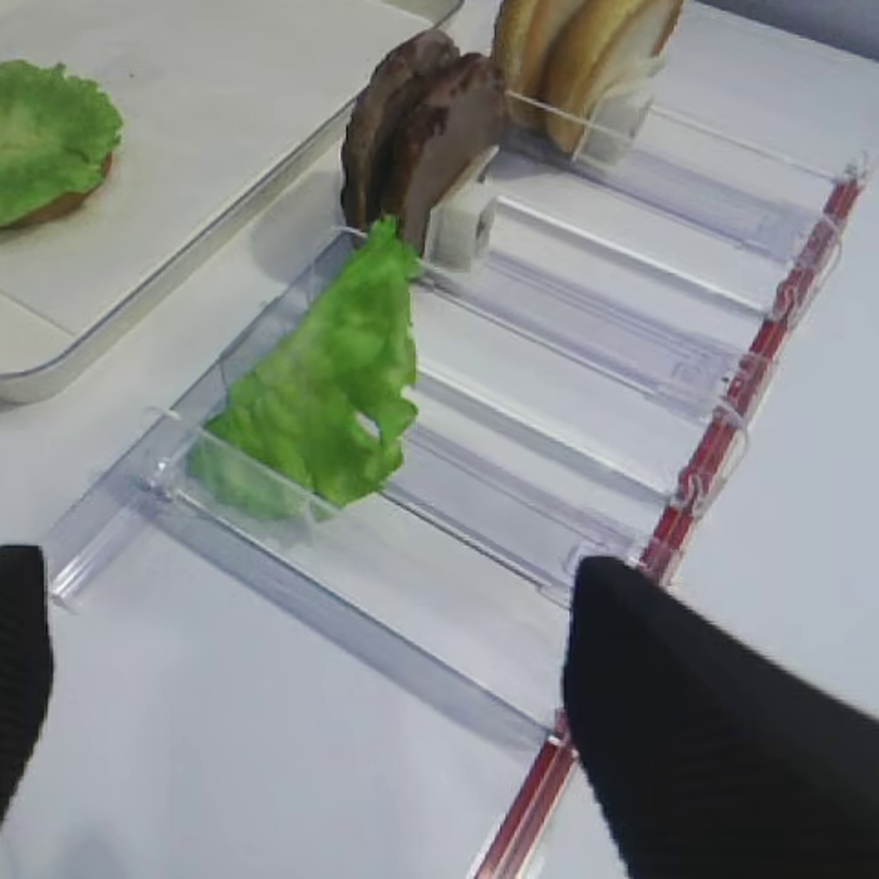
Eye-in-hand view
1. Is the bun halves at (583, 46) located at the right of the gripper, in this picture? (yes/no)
Yes
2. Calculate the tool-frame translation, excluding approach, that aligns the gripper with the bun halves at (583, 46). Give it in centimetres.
right 11.5, then up 7.2
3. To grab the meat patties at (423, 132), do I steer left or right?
right
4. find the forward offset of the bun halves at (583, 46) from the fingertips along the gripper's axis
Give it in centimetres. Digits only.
31.2
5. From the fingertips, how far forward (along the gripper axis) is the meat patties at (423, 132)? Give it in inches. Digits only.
9.5
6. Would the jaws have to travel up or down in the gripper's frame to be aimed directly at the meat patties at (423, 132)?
up
